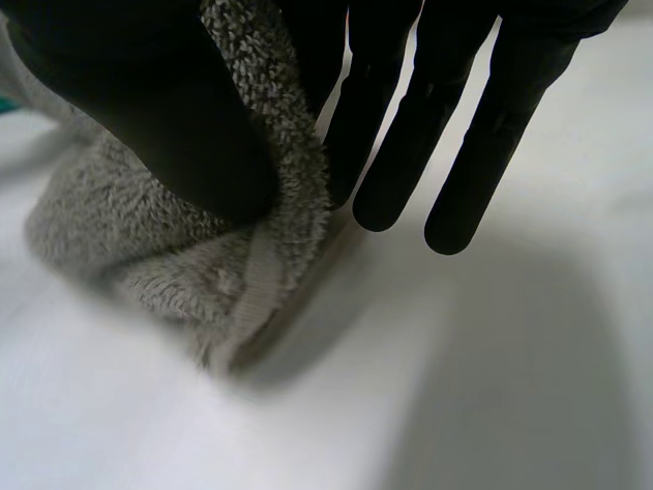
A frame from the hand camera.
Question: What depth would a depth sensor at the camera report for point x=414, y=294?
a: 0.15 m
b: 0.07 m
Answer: a

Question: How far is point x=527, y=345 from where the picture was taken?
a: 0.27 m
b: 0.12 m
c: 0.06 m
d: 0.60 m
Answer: b

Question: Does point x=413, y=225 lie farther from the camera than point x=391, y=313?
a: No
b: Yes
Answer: b

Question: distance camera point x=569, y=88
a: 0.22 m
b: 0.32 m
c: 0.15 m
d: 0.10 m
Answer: b

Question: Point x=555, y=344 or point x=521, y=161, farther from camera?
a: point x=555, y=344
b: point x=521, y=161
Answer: b

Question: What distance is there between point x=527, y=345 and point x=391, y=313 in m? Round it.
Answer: 0.04 m

